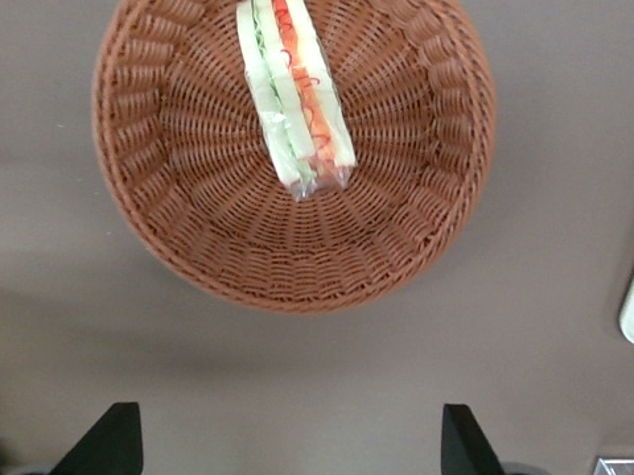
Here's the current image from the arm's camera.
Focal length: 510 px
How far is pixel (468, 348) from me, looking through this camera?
~51.9 centimeters
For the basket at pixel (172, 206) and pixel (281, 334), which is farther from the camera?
Pixel (281, 334)
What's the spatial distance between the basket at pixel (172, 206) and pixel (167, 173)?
~2.8 centimeters
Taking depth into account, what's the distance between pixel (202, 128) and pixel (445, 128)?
~19.4 centimeters
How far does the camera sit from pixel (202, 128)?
~41.7 centimeters
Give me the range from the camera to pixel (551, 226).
~46.4 centimeters
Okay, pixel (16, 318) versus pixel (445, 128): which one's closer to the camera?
Pixel (445, 128)
